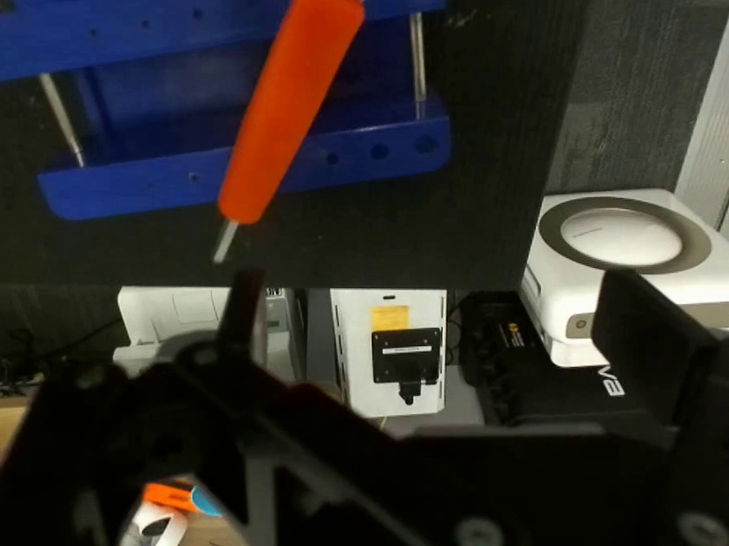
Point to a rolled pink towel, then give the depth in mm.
This image doesn't seem to have a rolled pink towel in it.
Give the depth of the surface at column 162, row 169 relative to the camera.
307 mm.
